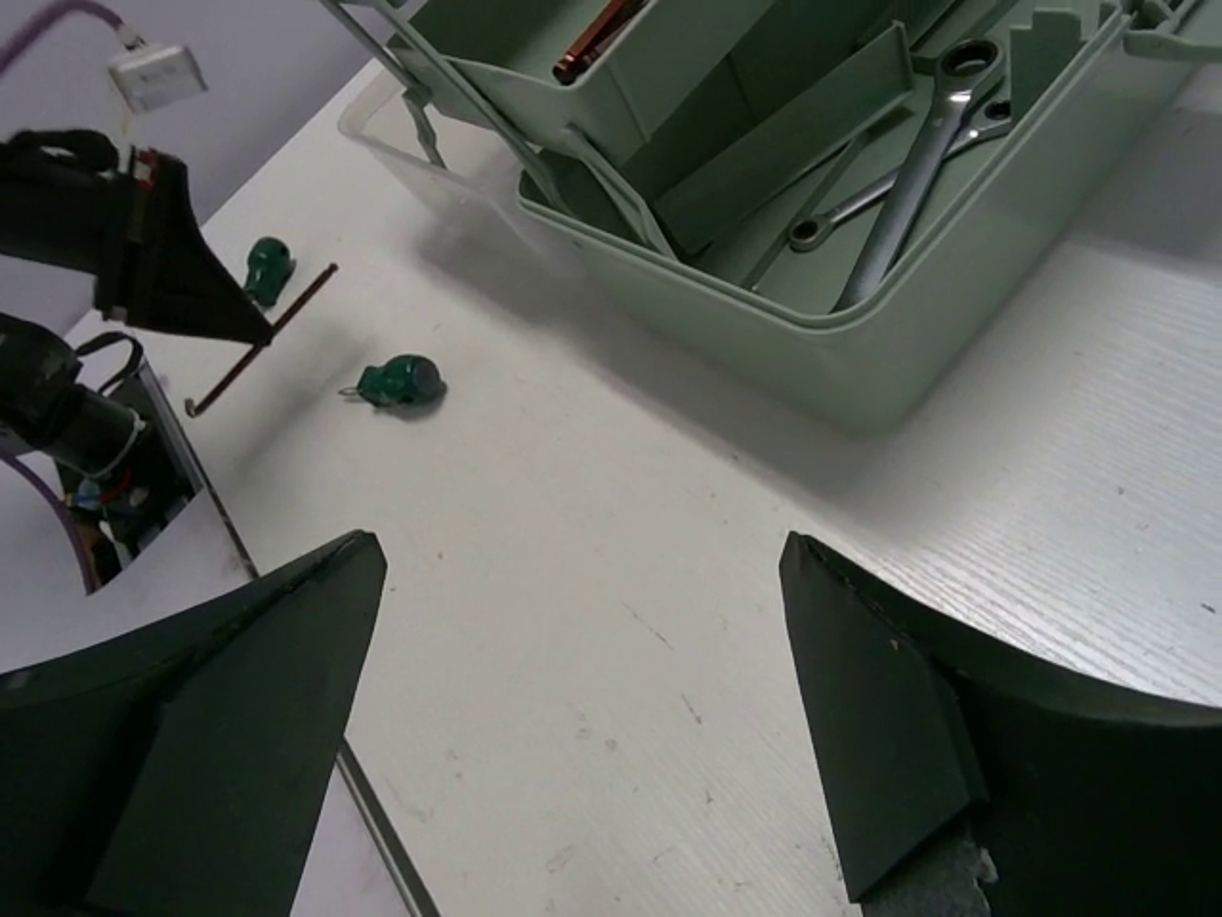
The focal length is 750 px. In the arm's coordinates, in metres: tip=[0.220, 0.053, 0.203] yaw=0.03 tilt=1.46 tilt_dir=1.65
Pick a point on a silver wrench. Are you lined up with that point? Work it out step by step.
Silver wrench: at (969, 75)
Going straight down, the gripper lands at: (795, 748)
Offset right in the picture ~ 0.146 m
Offset up in the picture ~ 0.341 m
Picture right, in the arm's axes = (cos(yaw), sin(yaw)) = (cos(0.03), sin(0.03)) = (1.000, 0.030)
Picture up, in the arm's axes = (-sin(yaw), cos(yaw)) = (-0.030, 1.000)
Move = offset right * picture right + offset up * picture up = 0.146 * (1.000, 0.030) + 0.341 * (-0.030, 1.000) = (0.136, 0.345) m
Target = tip + move = (0.220, 0.053) + (0.136, 0.345) = (0.356, 0.398) m
Length of the move = sqrt(0.136**2 + 0.345**2) = 0.371 m
Lined up (within 0.02 m)? 0.371 >= 0.02, so no
